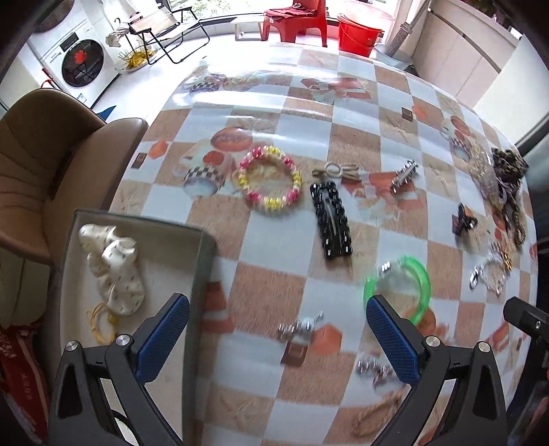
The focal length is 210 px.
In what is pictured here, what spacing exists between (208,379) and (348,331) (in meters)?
0.148

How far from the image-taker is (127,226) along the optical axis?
7.59 inches

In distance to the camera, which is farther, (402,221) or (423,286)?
(402,221)

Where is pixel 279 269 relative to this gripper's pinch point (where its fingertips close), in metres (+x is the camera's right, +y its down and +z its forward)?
(0.003, -0.001, 0.067)

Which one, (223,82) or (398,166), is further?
(223,82)

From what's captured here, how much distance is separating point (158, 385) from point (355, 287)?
238 millimetres

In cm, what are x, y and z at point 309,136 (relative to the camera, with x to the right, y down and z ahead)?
(3.9, -11.8, 23.4)

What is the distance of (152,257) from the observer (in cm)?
19.7

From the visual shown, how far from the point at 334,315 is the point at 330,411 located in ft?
0.360

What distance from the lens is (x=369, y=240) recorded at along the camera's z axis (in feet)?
0.660

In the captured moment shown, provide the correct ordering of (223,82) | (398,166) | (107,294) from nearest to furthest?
(107,294)
(398,166)
(223,82)

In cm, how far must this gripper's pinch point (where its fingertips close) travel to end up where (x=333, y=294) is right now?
8.3

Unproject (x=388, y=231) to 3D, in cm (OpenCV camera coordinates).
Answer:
(11.8, -0.4, 20.3)

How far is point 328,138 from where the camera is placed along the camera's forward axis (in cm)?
23.3

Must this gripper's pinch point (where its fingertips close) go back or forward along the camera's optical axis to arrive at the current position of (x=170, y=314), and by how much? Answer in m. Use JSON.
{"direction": "back", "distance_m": 0.045}

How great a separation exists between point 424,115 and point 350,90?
131 millimetres

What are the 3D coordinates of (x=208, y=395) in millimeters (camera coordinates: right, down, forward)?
(-71, 167, 164)

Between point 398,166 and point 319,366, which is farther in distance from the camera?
point 398,166

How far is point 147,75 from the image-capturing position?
1.166 meters

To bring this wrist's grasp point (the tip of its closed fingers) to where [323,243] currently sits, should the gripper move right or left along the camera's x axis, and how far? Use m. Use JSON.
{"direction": "right", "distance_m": 0.044}

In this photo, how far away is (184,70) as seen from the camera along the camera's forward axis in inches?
44.09

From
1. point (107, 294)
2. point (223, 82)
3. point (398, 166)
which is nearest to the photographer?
point (107, 294)

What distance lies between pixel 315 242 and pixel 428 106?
32.0 cm

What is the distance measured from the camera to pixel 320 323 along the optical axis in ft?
0.601

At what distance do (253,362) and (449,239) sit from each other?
26.3 centimetres

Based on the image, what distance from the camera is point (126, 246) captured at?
0.559 feet

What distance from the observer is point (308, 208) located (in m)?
0.212
